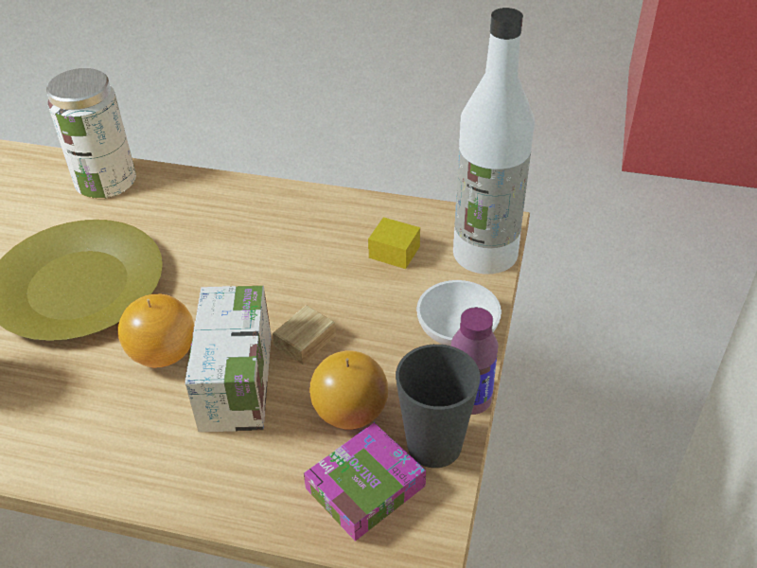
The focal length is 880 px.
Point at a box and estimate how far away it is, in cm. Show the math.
Position in the image: (364, 480)
Endpoints: (326, 509), (402, 449)
Apparent size = sqrt((402 - 326)^2 + (509 - 449)^2) = 97 px
Actual size: about 8.8 cm
Depth = focal length * actual size / apparent size = 880 * 8.8 / 97 = 79.8 cm
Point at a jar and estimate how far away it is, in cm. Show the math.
Position in the image: (91, 133)
Endpoints: (72, 70), (113, 196)
Apparent size = sqrt((113 - 72)^2 + (196 - 70)^2) = 133 px
Actual size: about 15.9 cm
Depth = focal length * actual size / apparent size = 880 * 15.9 / 133 = 105.2 cm
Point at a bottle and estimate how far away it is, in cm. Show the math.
Position in the image: (494, 156)
Endpoints: (460, 137), (531, 143)
Apparent size = sqrt((531 - 460)^2 + (143 - 137)^2) = 71 px
Actual size: about 7.2 cm
Depth = focal length * actual size / apparent size = 880 * 7.2 / 71 = 89.2 cm
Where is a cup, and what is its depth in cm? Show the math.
Position in the image: (437, 387)
Endpoints: (431, 343), (452, 462)
Apparent size = sqrt((452 - 431)^2 + (462 - 343)^2) = 121 px
Actual size: about 11.6 cm
Depth = focal length * actual size / apparent size = 880 * 11.6 / 121 = 84.4 cm
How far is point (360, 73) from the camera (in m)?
2.496
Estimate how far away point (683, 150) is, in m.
2.067
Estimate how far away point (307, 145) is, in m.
2.252
